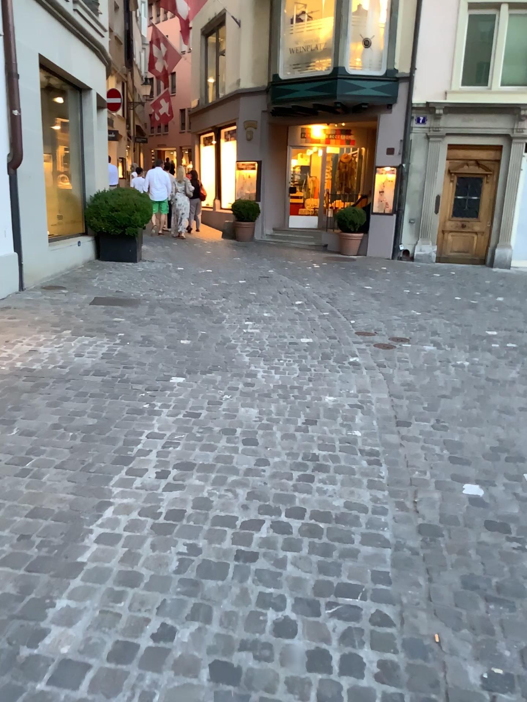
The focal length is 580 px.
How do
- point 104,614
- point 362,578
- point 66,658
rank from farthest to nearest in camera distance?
point 362,578 → point 104,614 → point 66,658

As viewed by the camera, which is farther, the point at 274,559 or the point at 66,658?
the point at 274,559

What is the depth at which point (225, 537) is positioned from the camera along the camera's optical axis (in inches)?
86.3

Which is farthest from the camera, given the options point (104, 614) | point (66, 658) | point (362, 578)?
point (362, 578)

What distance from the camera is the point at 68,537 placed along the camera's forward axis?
2.14m

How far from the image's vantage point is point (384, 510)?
2.44 metres

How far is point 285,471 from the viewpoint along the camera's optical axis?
2.73 m

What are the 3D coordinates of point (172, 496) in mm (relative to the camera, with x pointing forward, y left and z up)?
(2465, 379, -649)

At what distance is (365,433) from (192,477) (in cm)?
108

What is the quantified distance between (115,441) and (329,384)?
1654mm

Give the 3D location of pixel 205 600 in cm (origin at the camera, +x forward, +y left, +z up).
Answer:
(185, 18, -82)

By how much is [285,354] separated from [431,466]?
204 cm

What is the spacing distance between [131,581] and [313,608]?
598 mm

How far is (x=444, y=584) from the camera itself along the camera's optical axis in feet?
6.51

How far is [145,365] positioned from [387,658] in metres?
2.94

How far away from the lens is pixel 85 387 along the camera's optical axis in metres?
3.70

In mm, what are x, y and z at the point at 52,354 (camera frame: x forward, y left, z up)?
(4355, 1574, -78)

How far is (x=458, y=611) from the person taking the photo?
186cm

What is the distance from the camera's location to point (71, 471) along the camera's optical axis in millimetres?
2615

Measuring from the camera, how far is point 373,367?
4.50 m

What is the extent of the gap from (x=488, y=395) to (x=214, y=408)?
6.14ft

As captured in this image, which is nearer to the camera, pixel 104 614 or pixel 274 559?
pixel 104 614
